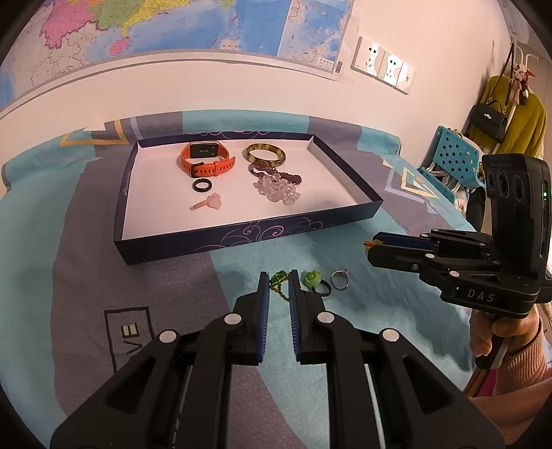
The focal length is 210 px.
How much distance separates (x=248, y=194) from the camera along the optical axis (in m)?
0.24

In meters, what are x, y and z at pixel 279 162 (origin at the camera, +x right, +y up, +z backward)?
(0.004, 0.088, -0.299)

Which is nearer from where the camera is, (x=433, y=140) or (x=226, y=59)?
(x=226, y=59)

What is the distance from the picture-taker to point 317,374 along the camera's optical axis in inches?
4.88

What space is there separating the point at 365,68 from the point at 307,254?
1.506ft

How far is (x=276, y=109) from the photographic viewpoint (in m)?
0.38

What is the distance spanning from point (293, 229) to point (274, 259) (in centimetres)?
3.7

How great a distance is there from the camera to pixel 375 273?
0.671ft

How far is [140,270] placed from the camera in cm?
14.9

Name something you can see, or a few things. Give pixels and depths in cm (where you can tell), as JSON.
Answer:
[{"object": "green flower ring", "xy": [313, 280]}, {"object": "bangle", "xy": [265, 153]}, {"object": "black ring", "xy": [203, 186]}, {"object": "orange watch", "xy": [207, 160]}, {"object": "box lid", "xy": [242, 239], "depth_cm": 18.7}, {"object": "green pendant", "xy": [278, 277]}]

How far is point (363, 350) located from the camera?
0.06m

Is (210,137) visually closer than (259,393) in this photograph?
No

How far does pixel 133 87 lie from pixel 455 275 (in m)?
0.45

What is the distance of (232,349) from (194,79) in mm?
374

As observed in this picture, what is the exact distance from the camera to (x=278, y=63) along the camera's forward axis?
0.31 metres

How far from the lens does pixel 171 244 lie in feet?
0.51

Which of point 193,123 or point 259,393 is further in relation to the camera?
point 193,123

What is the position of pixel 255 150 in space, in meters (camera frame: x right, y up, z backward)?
(-0.034, 0.118, -0.327)
